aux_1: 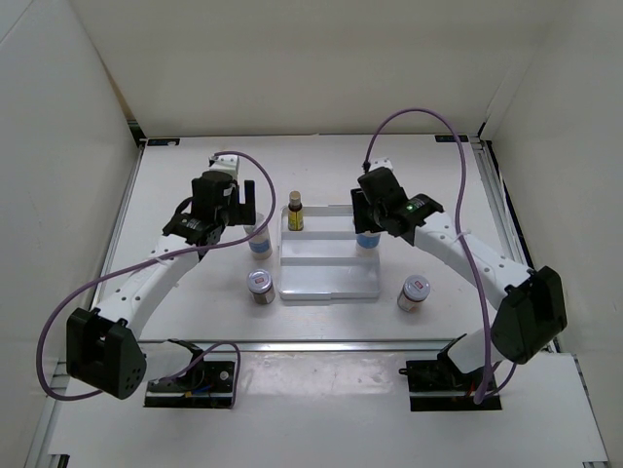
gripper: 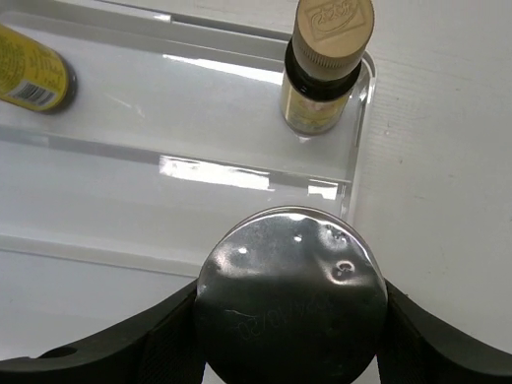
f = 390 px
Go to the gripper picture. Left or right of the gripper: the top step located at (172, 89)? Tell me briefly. My answer: left.
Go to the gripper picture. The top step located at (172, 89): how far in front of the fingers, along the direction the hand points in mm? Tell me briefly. 180 millimeters.
